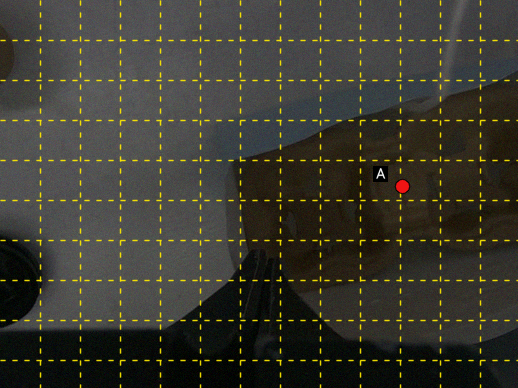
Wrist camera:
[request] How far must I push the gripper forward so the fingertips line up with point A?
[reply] I'd say 0.104 m.
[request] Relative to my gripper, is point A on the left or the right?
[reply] Right, that's it.
